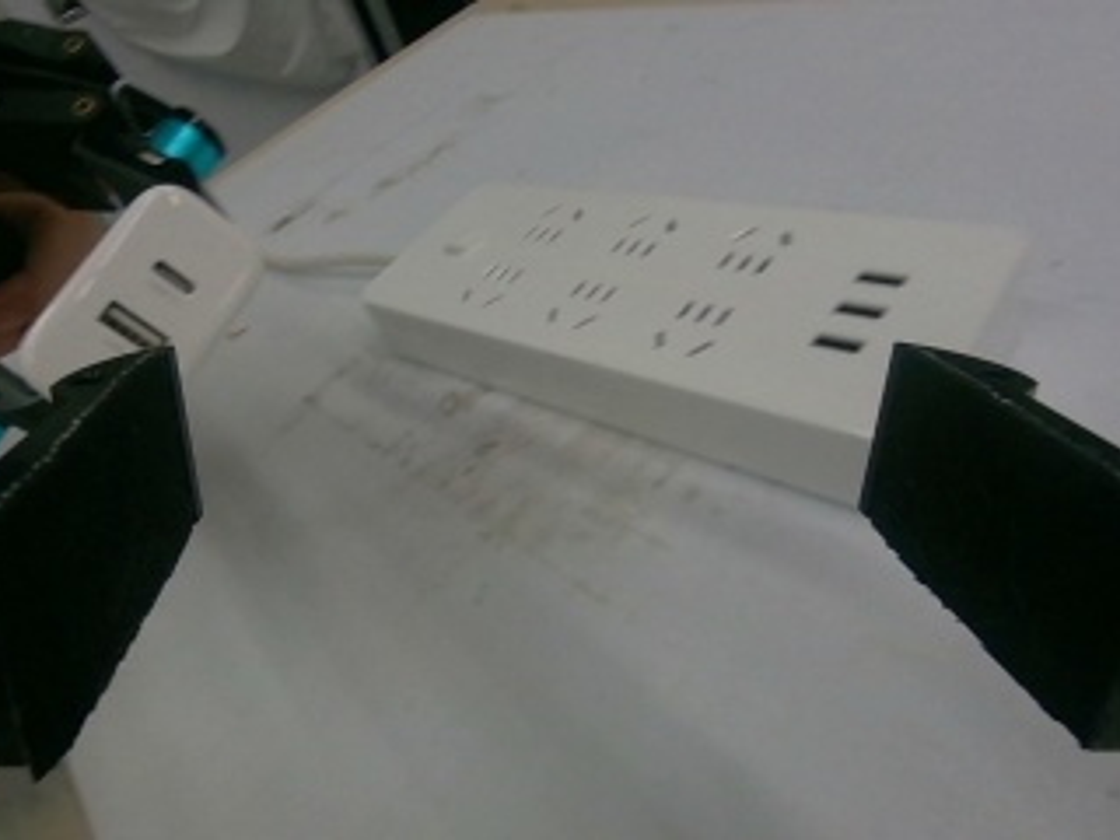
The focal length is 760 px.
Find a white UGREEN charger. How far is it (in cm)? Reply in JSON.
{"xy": [155, 288], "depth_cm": 14.4}
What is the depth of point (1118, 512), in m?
0.06
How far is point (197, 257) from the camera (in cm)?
14.8
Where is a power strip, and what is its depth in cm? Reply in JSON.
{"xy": [687, 320], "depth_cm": 22.8}
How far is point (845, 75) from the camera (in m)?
0.35
